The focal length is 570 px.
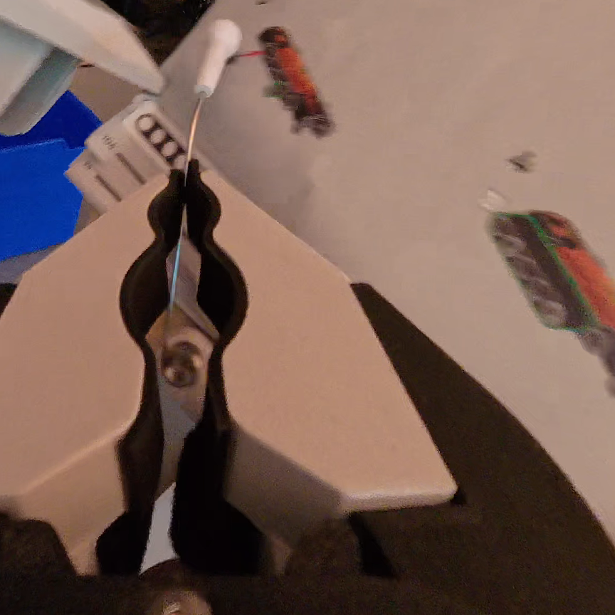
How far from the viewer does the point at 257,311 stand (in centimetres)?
9.0

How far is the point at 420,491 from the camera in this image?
0.072m

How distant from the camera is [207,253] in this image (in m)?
0.103

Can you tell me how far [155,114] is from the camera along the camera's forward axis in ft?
0.575

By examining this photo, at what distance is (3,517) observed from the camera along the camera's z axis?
6.0 cm

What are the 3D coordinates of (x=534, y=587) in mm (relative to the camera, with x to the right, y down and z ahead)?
(20, 26, 66)

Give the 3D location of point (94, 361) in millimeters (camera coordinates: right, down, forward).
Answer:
(-30, 7, 77)

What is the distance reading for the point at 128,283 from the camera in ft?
0.297

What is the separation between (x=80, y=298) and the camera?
8.6 cm

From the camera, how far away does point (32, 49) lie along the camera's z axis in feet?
0.534

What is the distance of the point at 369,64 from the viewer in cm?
15.7
